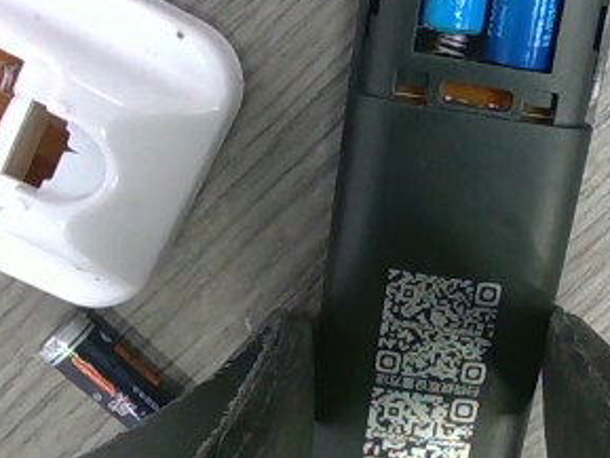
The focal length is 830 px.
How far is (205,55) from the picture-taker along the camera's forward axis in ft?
0.41

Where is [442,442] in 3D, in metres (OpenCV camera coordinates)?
(0.024, 0.037, 0.142)

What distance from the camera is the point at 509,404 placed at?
0.313 feet

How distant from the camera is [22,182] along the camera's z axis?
129mm

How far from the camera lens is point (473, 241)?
13.2 cm

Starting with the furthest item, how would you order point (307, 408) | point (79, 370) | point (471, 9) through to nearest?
point (79, 370)
point (471, 9)
point (307, 408)

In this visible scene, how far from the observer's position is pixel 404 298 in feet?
0.44

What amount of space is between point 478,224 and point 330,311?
0.03 meters

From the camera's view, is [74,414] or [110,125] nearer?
[110,125]

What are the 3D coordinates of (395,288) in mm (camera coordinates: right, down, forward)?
(15, 10, 135)

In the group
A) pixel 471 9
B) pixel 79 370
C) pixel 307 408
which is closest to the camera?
pixel 307 408

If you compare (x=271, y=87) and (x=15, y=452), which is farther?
(x=15, y=452)

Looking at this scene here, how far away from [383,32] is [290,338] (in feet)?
0.16

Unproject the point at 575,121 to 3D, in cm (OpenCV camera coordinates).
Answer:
(4.2, -1.7, 12.6)

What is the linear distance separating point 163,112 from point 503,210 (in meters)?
0.05

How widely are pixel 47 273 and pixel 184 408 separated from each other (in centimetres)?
4.6

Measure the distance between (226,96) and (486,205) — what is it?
4.3 centimetres

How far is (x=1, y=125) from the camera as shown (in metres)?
0.13

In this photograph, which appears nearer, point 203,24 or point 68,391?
point 203,24

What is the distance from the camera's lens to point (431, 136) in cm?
12.7

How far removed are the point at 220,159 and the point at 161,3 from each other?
0.03 meters

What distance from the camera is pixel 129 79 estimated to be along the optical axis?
0.12 m

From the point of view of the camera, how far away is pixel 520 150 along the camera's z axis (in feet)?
0.41
